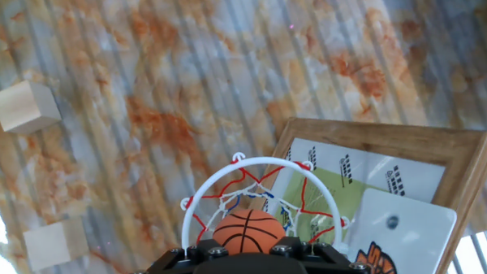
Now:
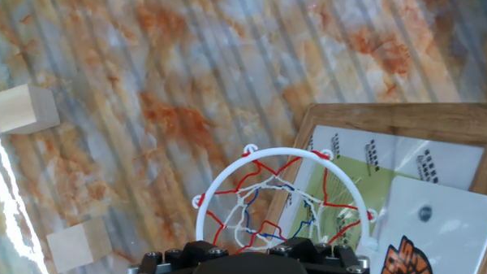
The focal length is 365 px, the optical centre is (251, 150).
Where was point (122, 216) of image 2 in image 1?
[101, 217]
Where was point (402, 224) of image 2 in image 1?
[371, 232]
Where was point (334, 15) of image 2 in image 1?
[318, 38]
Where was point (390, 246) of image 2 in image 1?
[360, 251]
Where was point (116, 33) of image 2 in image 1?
[108, 37]
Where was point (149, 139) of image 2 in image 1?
[133, 142]
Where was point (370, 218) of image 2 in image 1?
[343, 225]
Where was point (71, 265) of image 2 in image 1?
[47, 263]
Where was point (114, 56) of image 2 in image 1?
[104, 59]
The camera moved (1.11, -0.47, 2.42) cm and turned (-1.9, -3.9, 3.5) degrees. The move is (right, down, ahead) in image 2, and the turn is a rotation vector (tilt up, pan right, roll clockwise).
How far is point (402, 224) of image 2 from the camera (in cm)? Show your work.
Match in image 1: (371, 232)
Lens distortion: small
Without the rotation = (371, 232) rotated by (1.9, 3.9, -3.5) degrees = (403, 213)
Disparity in y = 213 − 224 = -11 px
Pixels from centre = 213 − 150 = 63 px
Depth = (focal length × move down − pixels from centre × move ahead) ÷ disparity = (365 × (-0.47) − 63 × 2.42) ÷ (-11) = (-171.55 − 152.46) ÷ (-11) = -324.01 ÷ (-11) = 29.5 cm
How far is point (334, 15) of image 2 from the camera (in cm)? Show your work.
Match in image 1: (318, 38)
Lens distortion: small
Without the rotation = (318, 38) rotated by (1.9, 3.9, -3.5) degrees = (337, 18)
Disparity in x = 337 − 334 = 3 px, too small to triangulate
Estimated depth ≈ 55.5 cm
